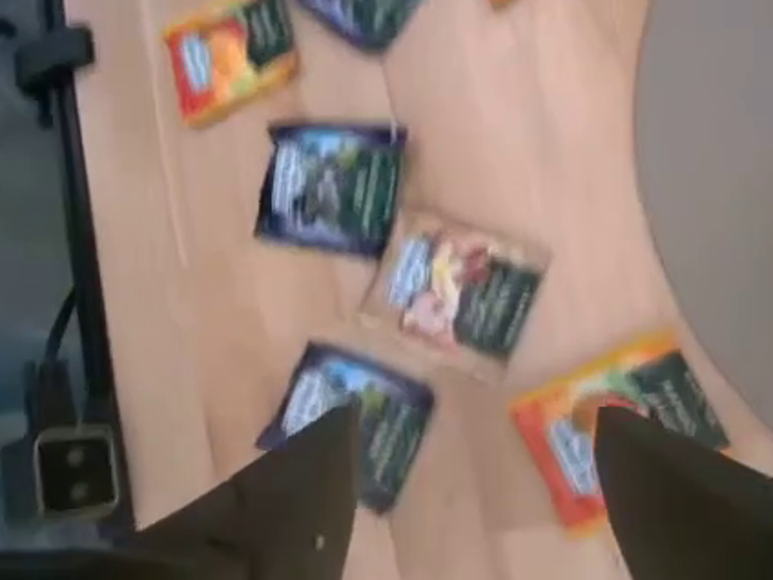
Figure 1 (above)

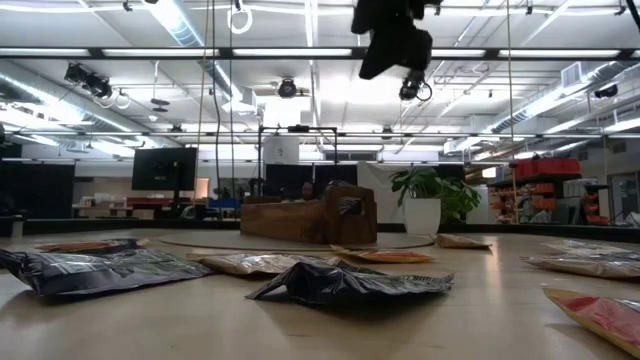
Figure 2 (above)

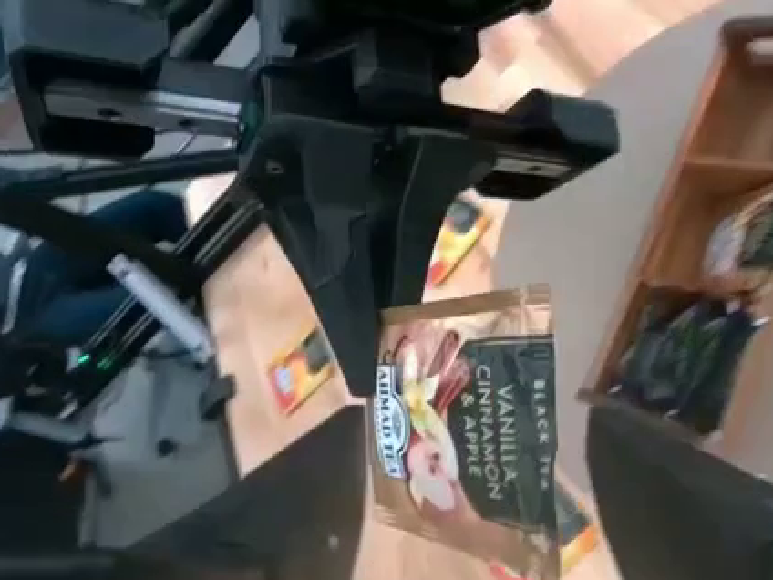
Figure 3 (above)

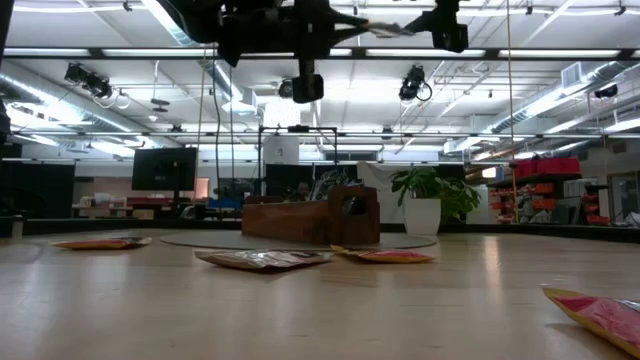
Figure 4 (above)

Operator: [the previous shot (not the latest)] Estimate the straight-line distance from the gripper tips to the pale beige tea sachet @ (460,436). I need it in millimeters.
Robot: 35 millimetres
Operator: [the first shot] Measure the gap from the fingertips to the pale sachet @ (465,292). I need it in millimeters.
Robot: 166 millimetres
